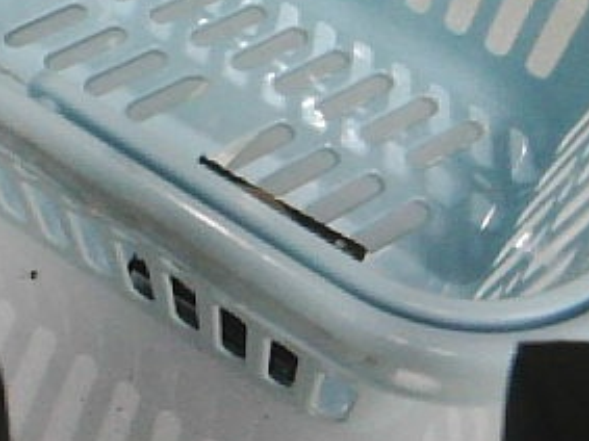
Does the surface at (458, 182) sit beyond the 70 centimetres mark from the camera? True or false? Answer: False.
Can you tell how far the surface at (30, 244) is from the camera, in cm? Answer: 40.4 centimetres or so.
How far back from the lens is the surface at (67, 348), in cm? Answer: About 38.9 centimetres from the camera.
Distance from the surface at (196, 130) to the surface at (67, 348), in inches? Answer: About 4.1 inches.
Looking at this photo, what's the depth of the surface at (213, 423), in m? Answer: 0.382 metres from the camera.
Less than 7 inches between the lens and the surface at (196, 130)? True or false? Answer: False.
